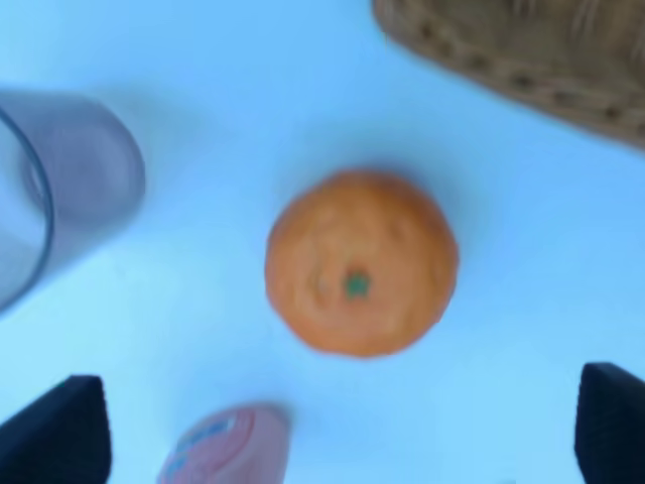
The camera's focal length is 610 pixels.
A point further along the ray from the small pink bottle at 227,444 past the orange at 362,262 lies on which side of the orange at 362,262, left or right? right
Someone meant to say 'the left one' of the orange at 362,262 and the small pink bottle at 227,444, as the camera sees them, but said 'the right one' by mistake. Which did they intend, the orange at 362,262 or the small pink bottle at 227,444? the small pink bottle
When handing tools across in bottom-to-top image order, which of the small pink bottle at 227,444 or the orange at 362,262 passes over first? the small pink bottle
